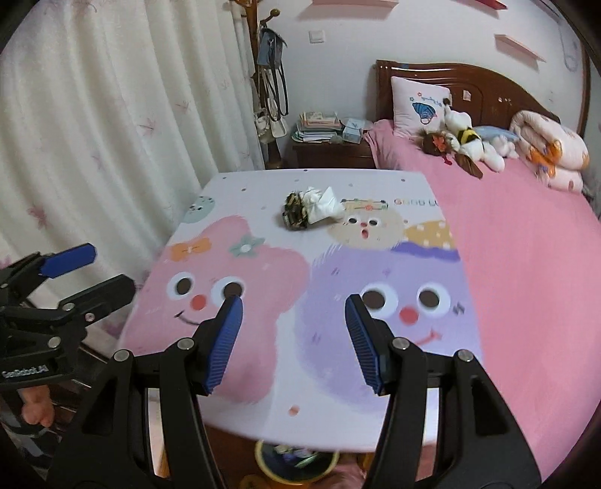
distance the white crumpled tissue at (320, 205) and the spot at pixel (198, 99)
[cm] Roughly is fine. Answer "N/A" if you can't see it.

Approximately 64 cm.

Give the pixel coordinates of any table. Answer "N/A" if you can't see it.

(263, 410)

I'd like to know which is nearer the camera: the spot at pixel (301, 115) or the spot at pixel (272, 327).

The spot at pixel (272, 327).

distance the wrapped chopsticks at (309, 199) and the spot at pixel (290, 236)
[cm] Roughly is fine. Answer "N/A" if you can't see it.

N/A

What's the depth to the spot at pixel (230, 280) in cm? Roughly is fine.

Approximately 43 cm.

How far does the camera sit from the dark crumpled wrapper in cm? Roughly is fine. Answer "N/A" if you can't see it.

Approximately 46 cm.

